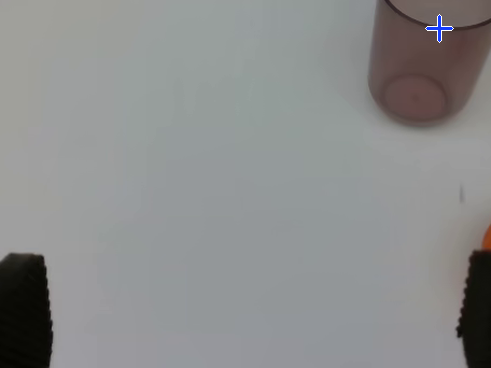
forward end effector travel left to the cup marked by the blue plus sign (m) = 0.197
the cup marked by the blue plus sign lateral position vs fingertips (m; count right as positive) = +0.092
